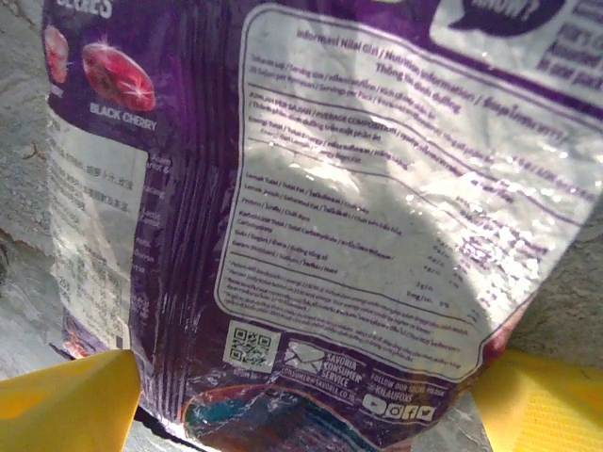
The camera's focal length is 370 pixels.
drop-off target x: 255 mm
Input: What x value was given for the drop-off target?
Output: The drop-off target's x value is 255 mm.
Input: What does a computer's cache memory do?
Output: Keeps frequently used data quickly accessible
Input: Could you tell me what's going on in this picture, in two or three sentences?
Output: A shiny purple packet is seen from the back, with a pale panel of printed nutrition information catching bright light. Two yellow gripper fingers reach in from the lower corners on either side of it. Behind it is a rough grey surface, partly in shadow.
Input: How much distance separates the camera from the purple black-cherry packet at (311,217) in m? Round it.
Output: 0.07
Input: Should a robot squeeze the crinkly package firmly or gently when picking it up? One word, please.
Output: Gently
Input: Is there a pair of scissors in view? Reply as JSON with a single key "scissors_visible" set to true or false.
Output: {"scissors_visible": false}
